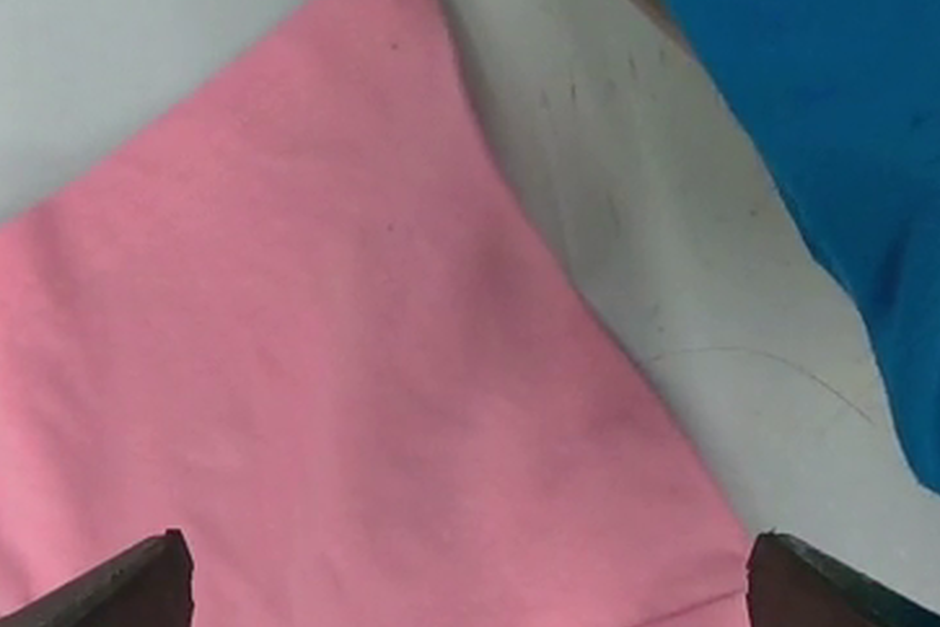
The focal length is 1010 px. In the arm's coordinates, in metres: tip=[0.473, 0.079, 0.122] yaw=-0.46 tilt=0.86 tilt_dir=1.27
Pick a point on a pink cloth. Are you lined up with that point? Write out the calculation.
Pink cloth: pixel (288, 338)
Where the gripper would land if lowered straight down: (547, 478)
Offset right in the image ≈ -0.066 m
Offset up in the image ≈ 0.036 m
Image right, in the arm's axes = (cos(yaw), sin(yaw)) = (cos(-0.46), sin(-0.46)) = (0.896, -0.444)
Image up, in the arm's axes = (-sin(yaw), cos(yaw)) = (0.444, 0.896)
Move = offset right × image right + offset up × image up = -0.066 × (0.896, -0.444) + 0.036 × (0.444, 0.896) = (-0.043, 0.062) m
Goal = tip + move = (0.473, 0.079) + (-0.043, 0.062) = (0.430, 0.141) m
Distance to move = √((-0.043)² + 0.062²) = 0.075 m
Lined up (within 0.02 m)? 0.075 ≥ 0.02, so no
